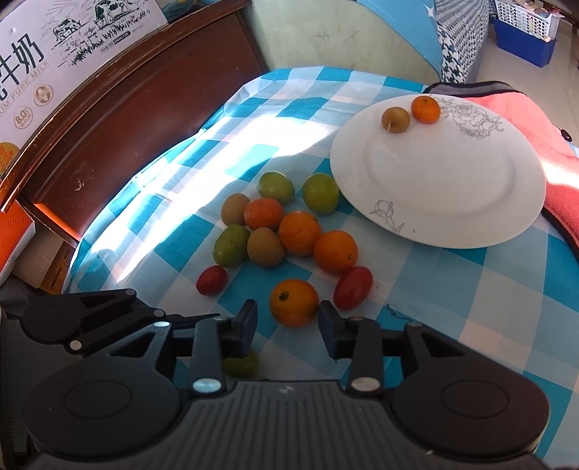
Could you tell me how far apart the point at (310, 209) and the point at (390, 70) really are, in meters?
My estimate is 0.28m.
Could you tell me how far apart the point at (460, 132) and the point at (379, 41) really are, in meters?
My estimate is 0.19m.
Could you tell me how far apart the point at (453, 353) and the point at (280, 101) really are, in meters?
My estimate is 0.39m.
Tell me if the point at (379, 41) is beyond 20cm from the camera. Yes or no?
yes
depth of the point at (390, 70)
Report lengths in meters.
Around 0.31m.
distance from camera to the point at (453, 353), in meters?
The point at (453, 353) sits about 0.06m away.
